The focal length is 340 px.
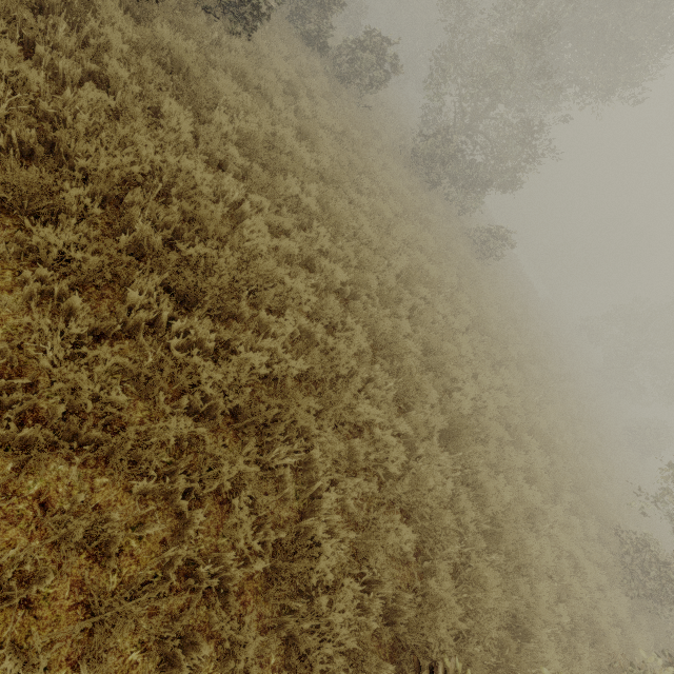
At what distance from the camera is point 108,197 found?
404 centimetres

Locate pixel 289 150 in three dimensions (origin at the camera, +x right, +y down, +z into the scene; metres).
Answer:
(-1.11, -4.34, 7.83)

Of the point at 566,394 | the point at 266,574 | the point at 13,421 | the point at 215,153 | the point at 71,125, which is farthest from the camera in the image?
the point at 566,394

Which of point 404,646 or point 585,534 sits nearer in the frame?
point 404,646

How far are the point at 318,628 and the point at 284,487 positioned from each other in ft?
4.31

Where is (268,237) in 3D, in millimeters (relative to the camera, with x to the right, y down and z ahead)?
(-1041, -1502, 5086)

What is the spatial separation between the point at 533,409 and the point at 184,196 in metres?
12.2

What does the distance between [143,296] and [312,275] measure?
319 cm

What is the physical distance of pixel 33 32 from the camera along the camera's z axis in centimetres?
436

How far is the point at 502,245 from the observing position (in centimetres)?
1922

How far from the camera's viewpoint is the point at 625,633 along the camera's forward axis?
812 cm

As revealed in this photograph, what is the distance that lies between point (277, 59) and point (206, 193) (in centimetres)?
914

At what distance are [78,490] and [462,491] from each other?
17.4 ft

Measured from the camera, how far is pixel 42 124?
160 inches

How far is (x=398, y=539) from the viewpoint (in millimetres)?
4207

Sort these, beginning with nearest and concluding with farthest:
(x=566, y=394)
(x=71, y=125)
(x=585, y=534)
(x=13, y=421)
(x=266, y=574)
1. (x=13, y=421)
2. (x=266, y=574)
3. (x=71, y=125)
4. (x=585, y=534)
5. (x=566, y=394)

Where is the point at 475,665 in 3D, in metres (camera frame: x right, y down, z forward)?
(1.64, 3.89, 3.99)

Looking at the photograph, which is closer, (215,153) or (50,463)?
(50,463)

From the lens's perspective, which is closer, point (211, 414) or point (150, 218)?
point (211, 414)

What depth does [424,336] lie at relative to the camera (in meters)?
8.56

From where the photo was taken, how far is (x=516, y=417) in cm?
1038

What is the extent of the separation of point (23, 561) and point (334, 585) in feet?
9.45

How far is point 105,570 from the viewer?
2.56m
